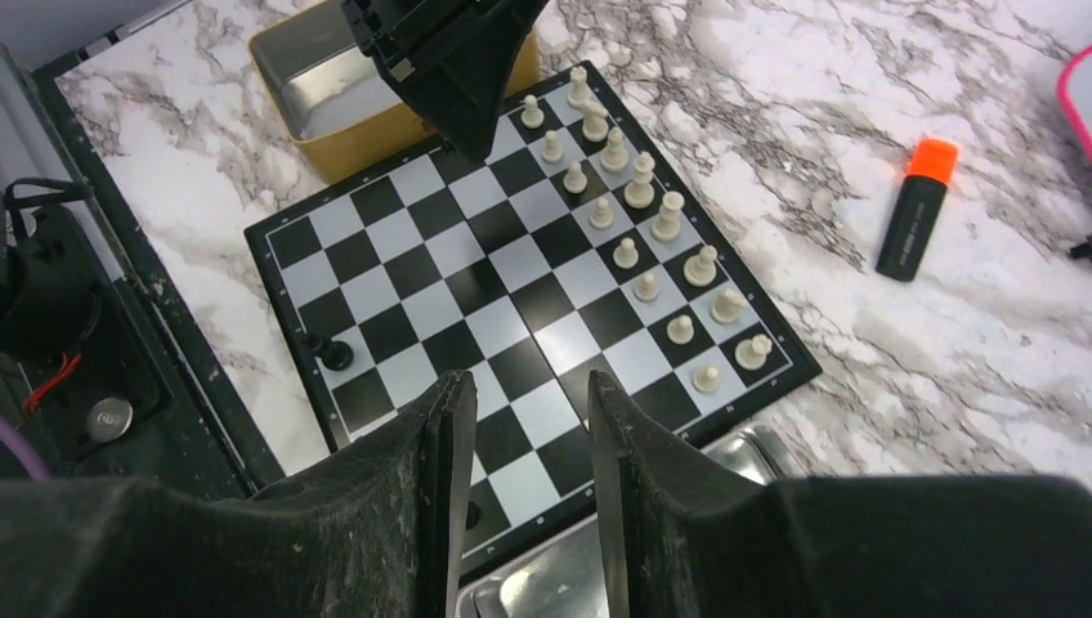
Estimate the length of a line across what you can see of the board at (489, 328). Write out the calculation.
Actual span ≈ 28.0 cm
Edge pixels: (322, 428), (698, 206)
Apparent span = √((698 − 322)² + (428 − 206)²) = 437 px
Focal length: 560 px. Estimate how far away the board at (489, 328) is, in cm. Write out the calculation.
Distance = focal length × actual span ÷ apparent span = 560 × 28.0 ÷ 437 = 35.9 cm
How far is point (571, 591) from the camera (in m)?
0.312
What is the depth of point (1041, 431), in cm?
32.9
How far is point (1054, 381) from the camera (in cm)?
33.8
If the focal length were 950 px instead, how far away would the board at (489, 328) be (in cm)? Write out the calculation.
Distance = focal length × actual span ÷ apparent span = 950 × 28.0 ÷ 437 = 60.9 cm
